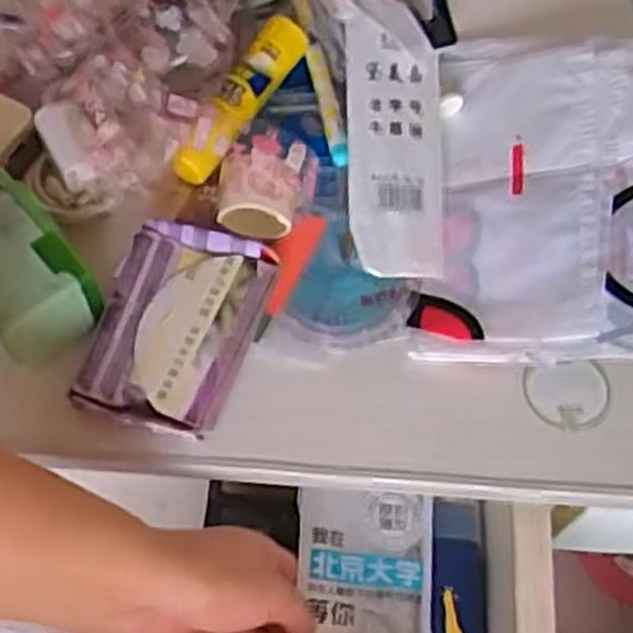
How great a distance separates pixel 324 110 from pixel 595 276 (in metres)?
0.162

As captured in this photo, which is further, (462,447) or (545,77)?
(545,77)

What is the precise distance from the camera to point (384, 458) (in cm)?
42.8

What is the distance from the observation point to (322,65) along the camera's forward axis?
503 mm

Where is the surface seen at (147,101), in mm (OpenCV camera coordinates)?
(-85, -106, 463)

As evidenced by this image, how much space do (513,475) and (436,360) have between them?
66 mm

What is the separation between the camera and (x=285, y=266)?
18.04 inches

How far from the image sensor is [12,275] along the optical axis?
0.414 metres

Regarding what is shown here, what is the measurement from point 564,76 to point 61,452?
30.9 centimetres

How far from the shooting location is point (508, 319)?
0.445m

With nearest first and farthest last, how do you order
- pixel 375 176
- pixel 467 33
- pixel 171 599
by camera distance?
pixel 171 599 → pixel 375 176 → pixel 467 33

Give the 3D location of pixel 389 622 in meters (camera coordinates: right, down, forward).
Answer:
(0.039, 0.162, 0.475)

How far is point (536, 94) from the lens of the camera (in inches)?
19.10

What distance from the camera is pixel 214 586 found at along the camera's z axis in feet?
1.290

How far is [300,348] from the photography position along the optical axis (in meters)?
0.454

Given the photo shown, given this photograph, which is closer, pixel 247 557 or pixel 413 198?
pixel 247 557

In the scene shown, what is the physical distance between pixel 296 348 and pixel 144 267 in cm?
8.5

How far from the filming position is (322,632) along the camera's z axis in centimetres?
46.8

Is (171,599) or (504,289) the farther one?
(504,289)

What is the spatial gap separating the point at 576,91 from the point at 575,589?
2.690 feet

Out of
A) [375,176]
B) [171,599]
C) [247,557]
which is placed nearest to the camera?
[171,599]

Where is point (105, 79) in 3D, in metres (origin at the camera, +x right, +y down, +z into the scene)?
(-0.105, -0.117, 0.461)

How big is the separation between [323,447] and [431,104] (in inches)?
7.20
